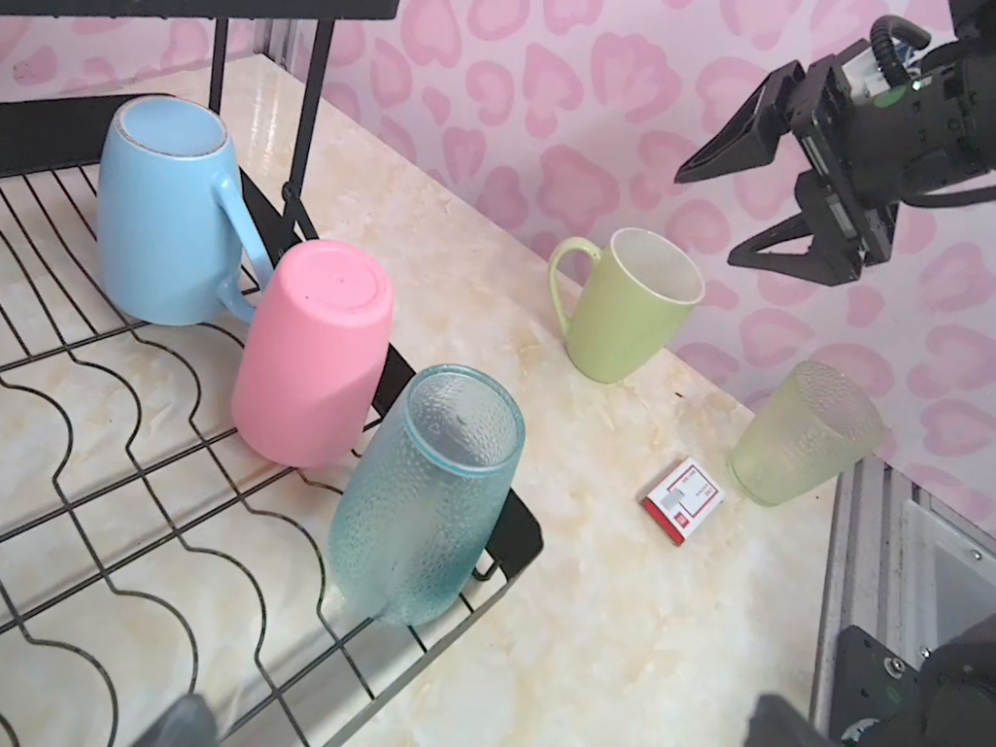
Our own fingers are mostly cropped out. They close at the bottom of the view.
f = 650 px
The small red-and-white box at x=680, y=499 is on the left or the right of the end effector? Right for the small red-and-white box at x=680, y=499.
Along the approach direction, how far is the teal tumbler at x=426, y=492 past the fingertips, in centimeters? Roughly 16 centimeters ahead of the tips.
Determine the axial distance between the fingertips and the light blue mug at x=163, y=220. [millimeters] I'd say 286 millimeters.
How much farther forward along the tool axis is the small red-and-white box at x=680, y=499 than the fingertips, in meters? 0.33 meters.
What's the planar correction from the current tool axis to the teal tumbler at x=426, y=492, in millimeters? Aligning the claw with the teal tumbler at x=426, y=492 in the gripper's frame takes 22 millimeters to the left and 86 millimeters down.
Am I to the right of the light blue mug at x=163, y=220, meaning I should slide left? yes
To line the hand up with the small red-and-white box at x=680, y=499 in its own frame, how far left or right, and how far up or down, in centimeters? It's 15 centimeters to the right and 22 centimeters down in the gripper's frame.
